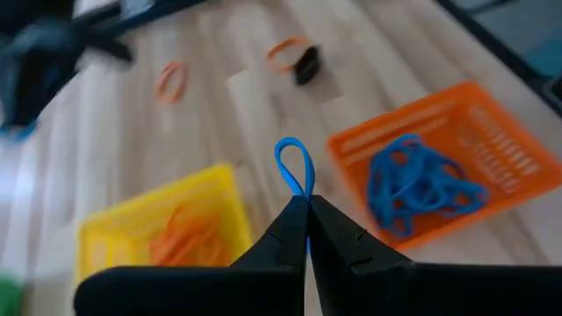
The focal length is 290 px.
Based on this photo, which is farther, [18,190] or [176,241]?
[18,190]

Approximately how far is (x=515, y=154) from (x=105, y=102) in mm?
504

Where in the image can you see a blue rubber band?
[294,167]

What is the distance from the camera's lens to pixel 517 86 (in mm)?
311

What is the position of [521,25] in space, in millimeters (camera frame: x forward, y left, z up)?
(353, -299, 170)

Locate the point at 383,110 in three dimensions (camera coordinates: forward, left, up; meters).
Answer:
(0.329, -0.116, 0.058)

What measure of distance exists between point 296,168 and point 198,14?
34.8 cm

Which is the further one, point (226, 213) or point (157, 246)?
point (226, 213)

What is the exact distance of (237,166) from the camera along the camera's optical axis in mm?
329

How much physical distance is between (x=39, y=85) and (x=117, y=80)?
0.228m

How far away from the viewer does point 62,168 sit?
376 millimetres

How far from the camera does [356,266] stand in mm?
58

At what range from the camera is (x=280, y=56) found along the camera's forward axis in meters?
0.400

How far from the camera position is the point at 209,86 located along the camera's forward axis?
39.8 cm

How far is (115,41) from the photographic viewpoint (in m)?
0.208

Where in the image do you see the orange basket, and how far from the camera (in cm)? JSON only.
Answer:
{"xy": [457, 167], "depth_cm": 27.6}

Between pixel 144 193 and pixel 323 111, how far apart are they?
0.767 ft

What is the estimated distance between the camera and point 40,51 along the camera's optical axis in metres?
0.217

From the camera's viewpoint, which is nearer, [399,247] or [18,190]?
[399,247]
